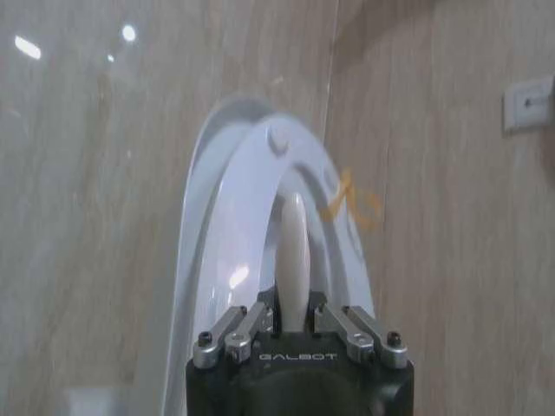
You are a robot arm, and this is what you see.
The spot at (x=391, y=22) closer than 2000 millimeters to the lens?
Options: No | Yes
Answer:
Yes
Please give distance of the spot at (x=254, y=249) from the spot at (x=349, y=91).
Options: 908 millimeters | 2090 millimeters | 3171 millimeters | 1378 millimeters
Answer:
908 millimeters
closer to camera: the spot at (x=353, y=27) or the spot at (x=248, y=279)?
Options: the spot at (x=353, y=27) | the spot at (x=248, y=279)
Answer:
the spot at (x=248, y=279)
